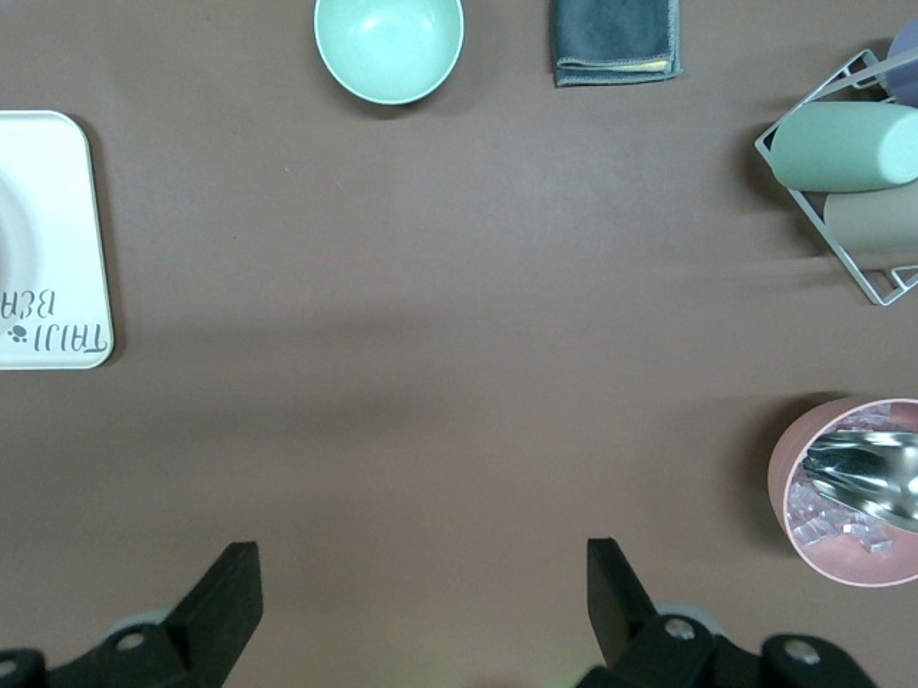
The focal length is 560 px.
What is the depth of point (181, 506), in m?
0.642
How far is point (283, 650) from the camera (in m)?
0.676
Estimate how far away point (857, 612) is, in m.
0.662
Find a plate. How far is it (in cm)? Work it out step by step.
Location: (55, 314)
Edge pixels: (56, 112), (56, 367)
Size in the image = 367 − 112 = 255 px
Physical size ≈ 26.8 cm
Distance = focal length × physical size ÷ size in the image = 560 × 26.8 ÷ 255 = 58.9 cm
